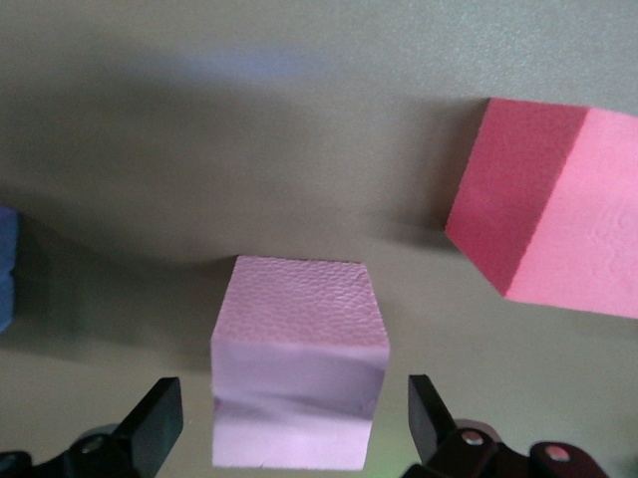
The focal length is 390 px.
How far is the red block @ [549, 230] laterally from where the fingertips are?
right 7.5 cm
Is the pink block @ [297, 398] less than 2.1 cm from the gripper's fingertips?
no
